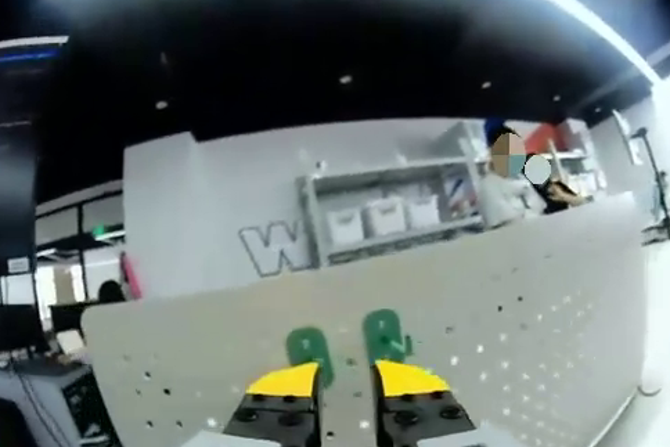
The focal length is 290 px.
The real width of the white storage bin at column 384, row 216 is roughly 29.7cm.
